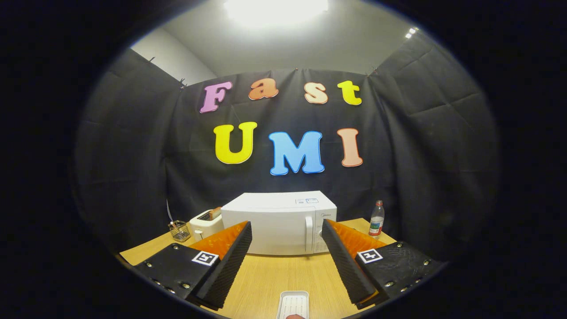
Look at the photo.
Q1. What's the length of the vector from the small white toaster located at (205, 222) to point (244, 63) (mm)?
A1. 2634 mm or so.

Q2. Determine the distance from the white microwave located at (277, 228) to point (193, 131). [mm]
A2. Looks like 988 mm.

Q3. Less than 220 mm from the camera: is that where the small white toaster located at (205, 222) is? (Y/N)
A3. N.

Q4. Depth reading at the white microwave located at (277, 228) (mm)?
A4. I'd estimate 443 mm.

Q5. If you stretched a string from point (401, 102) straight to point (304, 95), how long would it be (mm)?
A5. My estimate is 707 mm.

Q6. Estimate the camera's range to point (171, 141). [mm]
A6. I'd estimate 854 mm.

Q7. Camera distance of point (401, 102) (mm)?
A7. It's roughly 641 mm from the lens.

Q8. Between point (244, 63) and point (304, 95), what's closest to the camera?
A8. Closer: point (304, 95)

